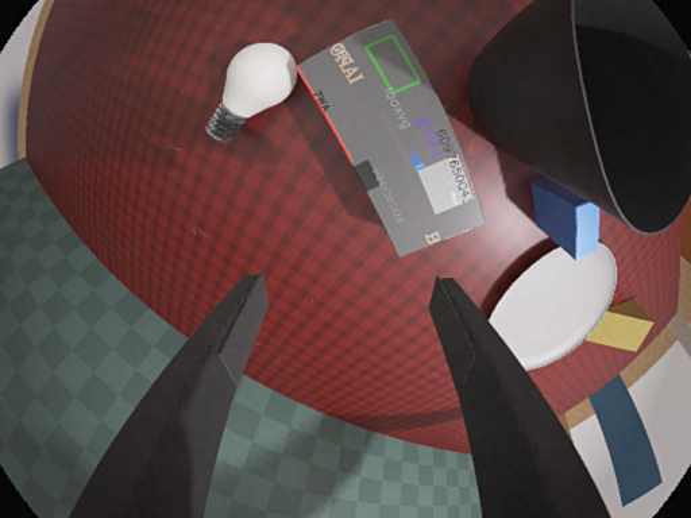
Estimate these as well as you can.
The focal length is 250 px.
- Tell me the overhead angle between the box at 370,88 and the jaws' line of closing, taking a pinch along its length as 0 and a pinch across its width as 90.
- 61°.
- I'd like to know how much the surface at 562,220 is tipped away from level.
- 90°.
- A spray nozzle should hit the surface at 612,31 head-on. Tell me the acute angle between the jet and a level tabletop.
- 2°.
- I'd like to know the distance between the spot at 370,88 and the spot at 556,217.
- 16.4 cm.
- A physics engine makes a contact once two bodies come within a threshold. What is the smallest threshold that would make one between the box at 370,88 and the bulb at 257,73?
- 0.6 cm.
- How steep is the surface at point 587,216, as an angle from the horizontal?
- 0°.
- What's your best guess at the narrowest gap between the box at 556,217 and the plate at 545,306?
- 2.3 cm.
